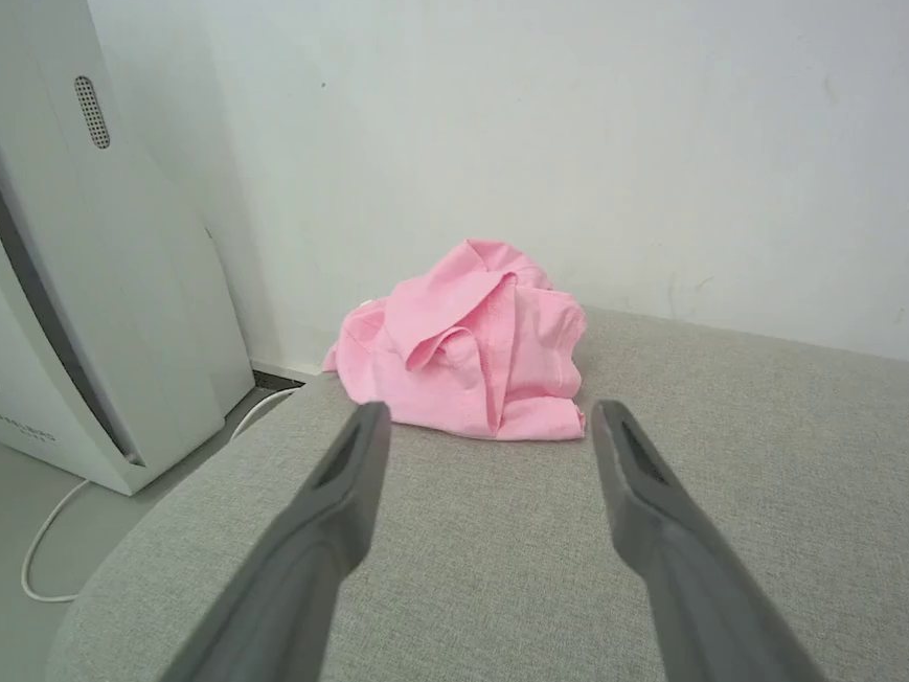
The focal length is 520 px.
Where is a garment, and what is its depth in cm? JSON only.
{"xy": [460, 344], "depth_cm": 34.2}
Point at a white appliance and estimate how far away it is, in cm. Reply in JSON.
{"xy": [53, 293], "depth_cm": 64.5}
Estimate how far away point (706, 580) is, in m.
0.064
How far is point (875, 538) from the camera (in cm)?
27.2
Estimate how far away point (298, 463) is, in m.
0.355
